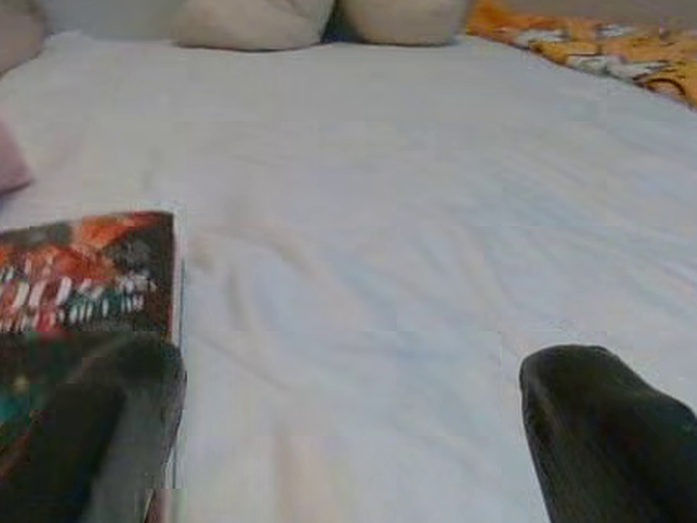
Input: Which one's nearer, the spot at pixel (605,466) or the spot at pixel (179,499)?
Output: The spot at pixel (605,466).
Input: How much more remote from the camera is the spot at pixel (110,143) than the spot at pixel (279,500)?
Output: ~0.363 metres.
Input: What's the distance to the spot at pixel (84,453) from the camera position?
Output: ~0.064 metres.
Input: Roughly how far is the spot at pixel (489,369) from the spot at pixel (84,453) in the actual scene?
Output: ~0.241 metres.
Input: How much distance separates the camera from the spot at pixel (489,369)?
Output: ~0.287 metres.
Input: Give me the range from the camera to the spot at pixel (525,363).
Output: ~0.105 metres.
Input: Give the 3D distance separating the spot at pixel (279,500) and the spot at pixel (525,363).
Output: ~0.133 metres.
